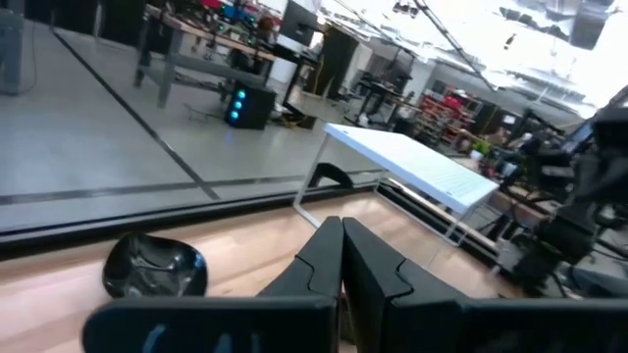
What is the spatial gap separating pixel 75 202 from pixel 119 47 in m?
3.78

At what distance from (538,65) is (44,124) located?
16.555 ft

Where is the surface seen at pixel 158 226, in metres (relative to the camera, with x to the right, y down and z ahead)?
(-0.178, 0.053, 0.357)

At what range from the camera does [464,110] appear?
4384 millimetres

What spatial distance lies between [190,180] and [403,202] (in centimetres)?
178.8

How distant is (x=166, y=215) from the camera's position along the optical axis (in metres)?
0.36

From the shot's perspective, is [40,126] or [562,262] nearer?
[562,262]

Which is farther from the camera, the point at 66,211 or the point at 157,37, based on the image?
the point at 157,37

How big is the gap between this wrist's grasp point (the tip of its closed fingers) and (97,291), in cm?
25.8

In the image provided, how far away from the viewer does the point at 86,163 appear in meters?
1.91

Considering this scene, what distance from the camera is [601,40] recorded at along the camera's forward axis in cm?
349.0

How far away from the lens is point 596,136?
1.395 feet

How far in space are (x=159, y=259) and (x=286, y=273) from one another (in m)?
0.28

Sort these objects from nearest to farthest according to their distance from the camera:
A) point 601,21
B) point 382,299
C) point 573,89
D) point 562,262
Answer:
point 382,299 < point 562,262 < point 601,21 < point 573,89

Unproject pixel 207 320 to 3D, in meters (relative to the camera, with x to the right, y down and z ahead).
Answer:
(-0.012, 0.015, 0.035)

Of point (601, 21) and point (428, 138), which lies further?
point (428, 138)

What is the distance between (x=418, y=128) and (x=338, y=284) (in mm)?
4827

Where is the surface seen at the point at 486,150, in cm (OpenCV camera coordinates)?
(124.4, -21.0, 231.3)

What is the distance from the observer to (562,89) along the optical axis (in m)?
3.92

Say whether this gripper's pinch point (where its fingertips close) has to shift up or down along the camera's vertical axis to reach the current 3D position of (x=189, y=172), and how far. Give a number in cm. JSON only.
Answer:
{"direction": "up", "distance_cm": 7.0}

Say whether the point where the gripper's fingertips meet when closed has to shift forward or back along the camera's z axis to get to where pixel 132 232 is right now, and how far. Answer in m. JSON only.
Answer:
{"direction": "forward", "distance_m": 0.193}

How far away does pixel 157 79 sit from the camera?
3.58m

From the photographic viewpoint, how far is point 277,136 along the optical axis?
3.95m

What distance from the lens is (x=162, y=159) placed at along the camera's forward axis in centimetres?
230.9

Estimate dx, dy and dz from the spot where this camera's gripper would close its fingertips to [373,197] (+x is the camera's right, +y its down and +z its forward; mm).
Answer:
(125, 24, 641)

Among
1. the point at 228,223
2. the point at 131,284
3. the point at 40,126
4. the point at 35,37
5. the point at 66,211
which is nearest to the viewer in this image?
the point at 131,284

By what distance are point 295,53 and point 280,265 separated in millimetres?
3793
